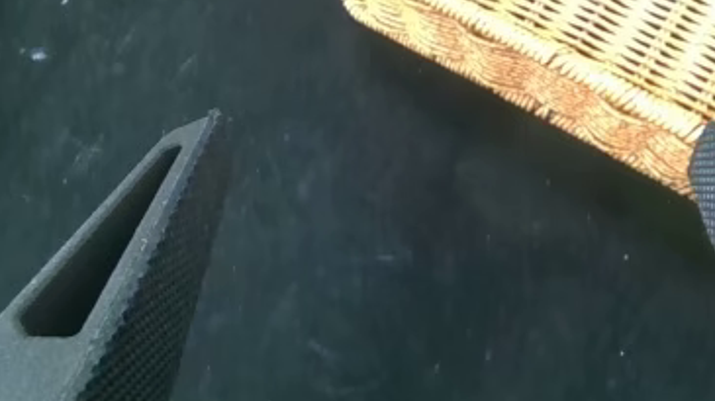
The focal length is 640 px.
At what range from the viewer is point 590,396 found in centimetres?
25.7

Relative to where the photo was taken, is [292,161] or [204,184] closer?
[204,184]

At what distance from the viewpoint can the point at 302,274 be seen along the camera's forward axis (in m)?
0.301

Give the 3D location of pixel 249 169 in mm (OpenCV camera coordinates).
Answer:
(-53, -16, 321)

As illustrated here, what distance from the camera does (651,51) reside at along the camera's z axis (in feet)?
0.911

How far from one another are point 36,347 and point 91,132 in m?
0.290

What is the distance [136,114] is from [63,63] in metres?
0.058

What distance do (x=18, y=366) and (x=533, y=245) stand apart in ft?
0.753

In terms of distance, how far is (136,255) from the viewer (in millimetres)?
96

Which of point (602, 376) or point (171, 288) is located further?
point (602, 376)

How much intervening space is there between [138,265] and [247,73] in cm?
25.3

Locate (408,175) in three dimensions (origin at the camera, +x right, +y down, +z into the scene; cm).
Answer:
(2.5, -1.2, 29.9)

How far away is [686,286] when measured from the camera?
10.12 inches

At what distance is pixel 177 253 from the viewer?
106 mm

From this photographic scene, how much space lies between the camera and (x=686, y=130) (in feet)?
0.676

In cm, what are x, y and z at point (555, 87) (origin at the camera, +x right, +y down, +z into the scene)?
(8.1, -4.6, 25.1)

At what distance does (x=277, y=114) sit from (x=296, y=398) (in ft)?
0.447

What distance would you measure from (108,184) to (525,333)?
0.221 meters

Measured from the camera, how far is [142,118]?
34.3 cm

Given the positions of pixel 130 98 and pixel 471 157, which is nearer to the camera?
pixel 471 157

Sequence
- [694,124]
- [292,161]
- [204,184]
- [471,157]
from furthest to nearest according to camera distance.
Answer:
1. [292,161]
2. [471,157]
3. [694,124]
4. [204,184]

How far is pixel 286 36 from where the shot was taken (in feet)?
1.096

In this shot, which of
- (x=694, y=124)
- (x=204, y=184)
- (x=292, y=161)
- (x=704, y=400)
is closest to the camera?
(x=204, y=184)
